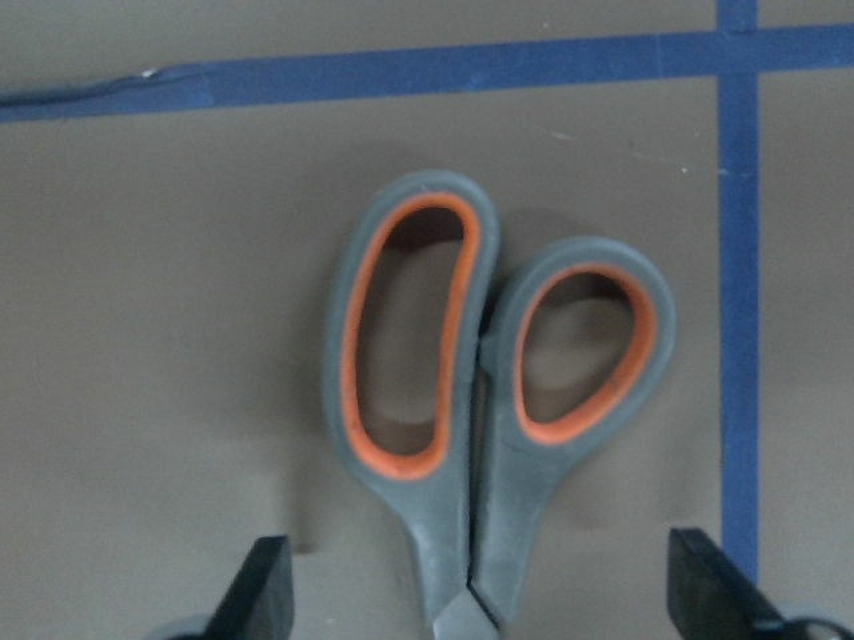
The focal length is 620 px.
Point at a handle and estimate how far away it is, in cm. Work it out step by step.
Position in the image: (422, 486)
Opposite edges: (323, 385), (470, 399)
Span in the image = sqrt((470 - 323)^2 + (399 - 385)^2) = 148 px
Real span: about 3.5 cm
Distance = focal length * real span / span in the image = 620 * 3.5 / 148 = 14.7 cm
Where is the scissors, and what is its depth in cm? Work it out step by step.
Position in the image: (470, 563)
Opposite edges: (328, 318), (571, 466)
Span in the image = sqrt((571 - 328)^2 + (466 - 318)^2) = 285 px
Real span: about 6.7 cm
Distance = focal length * real span / span in the image = 620 * 6.7 / 285 = 14.6 cm
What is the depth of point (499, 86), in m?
0.140
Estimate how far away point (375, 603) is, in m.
0.155
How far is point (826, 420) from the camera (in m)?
0.156
